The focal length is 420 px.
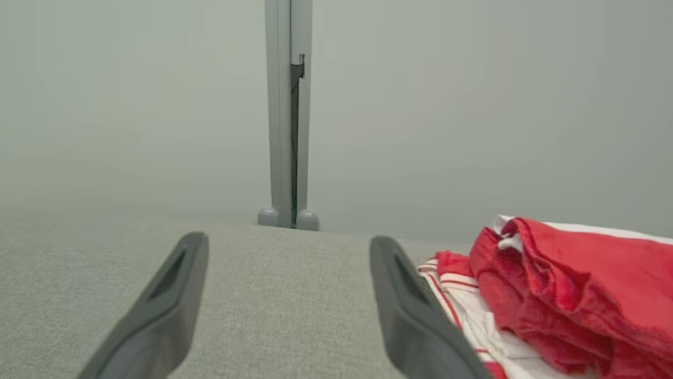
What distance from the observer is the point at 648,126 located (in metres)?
0.614

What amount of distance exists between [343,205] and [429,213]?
143mm

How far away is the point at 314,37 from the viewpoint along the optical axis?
2.017ft

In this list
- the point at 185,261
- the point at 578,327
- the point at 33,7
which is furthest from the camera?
the point at 33,7

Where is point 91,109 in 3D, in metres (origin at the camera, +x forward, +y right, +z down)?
(0.692, -0.428, -0.142)

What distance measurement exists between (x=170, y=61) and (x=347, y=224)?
39.4cm

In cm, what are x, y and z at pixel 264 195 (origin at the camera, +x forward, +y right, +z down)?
(72.4, -12.9, 0.9)

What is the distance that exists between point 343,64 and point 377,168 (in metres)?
0.168

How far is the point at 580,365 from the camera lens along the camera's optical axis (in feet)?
0.807

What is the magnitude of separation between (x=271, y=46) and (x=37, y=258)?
0.431m

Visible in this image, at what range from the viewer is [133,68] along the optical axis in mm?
656

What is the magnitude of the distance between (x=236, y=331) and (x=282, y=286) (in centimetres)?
6.3

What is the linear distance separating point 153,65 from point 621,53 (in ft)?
2.189

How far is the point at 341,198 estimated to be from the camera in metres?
0.712

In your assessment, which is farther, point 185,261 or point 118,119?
point 118,119

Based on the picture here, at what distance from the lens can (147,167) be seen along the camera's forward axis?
0.726 m

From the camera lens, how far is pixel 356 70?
0.627 metres

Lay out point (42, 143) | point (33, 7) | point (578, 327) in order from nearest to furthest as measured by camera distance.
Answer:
point (578, 327) < point (33, 7) < point (42, 143)

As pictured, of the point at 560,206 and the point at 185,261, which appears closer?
the point at 185,261

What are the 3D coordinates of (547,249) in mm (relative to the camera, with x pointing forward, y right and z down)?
(269, 131, 38)

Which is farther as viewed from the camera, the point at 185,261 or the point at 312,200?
the point at 312,200

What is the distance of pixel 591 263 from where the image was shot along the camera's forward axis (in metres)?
0.263

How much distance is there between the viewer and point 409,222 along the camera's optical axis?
28.18 inches
